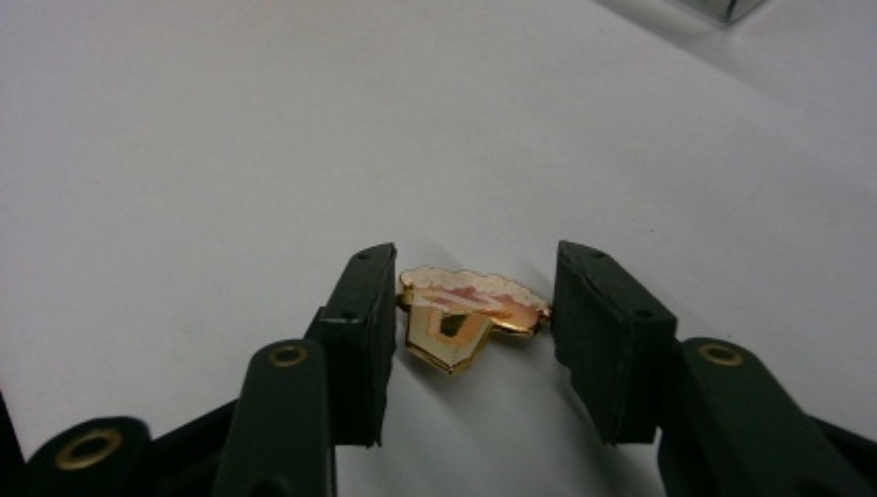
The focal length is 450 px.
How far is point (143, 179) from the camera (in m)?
0.146
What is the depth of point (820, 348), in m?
0.104
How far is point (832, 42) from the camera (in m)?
0.148
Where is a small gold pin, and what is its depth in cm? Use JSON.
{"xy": [462, 305], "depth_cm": 9.2}
